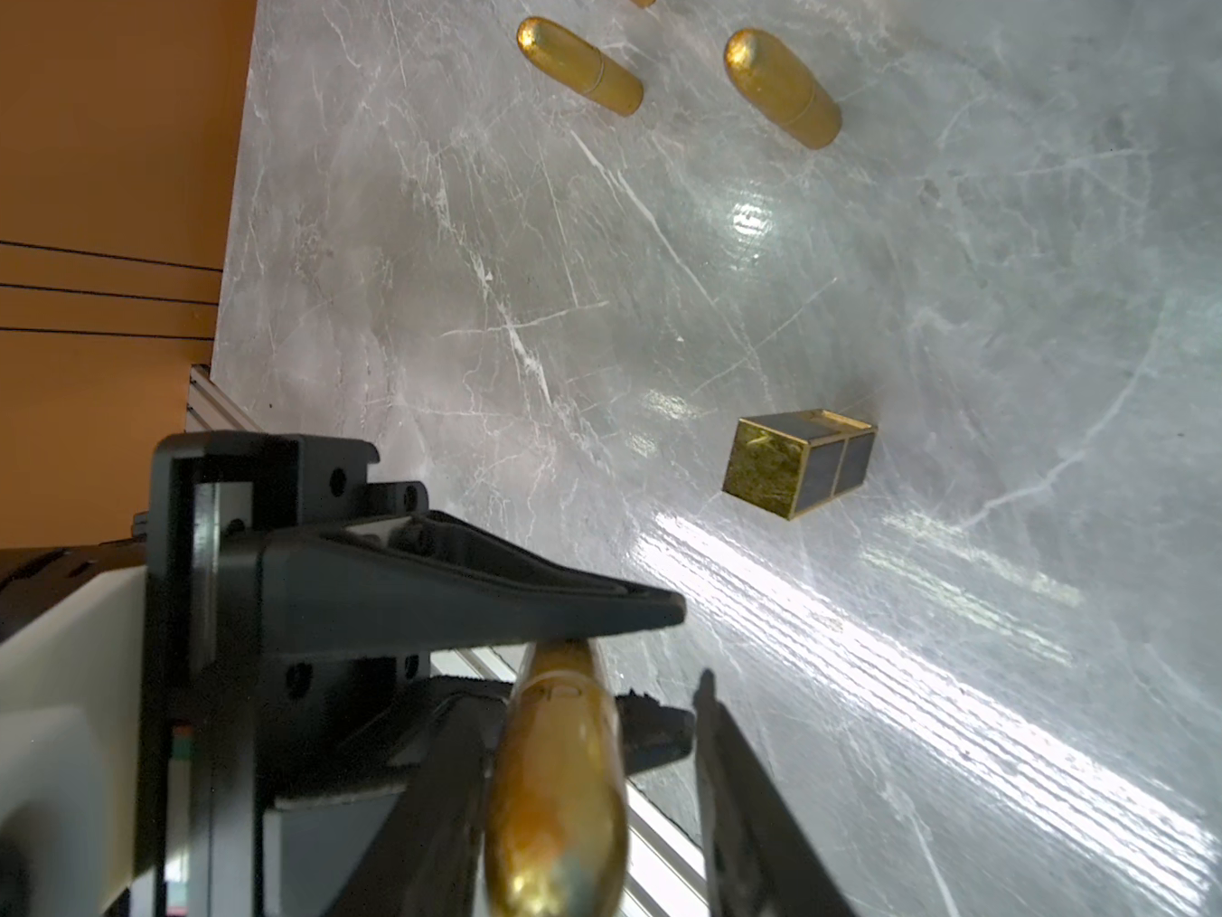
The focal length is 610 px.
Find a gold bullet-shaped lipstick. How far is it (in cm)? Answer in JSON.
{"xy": [557, 796], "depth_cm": 7.7}
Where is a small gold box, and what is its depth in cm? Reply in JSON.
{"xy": [796, 464], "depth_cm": 17.4}
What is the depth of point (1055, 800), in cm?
19.6
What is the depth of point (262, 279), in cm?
57.0
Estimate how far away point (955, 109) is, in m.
0.214
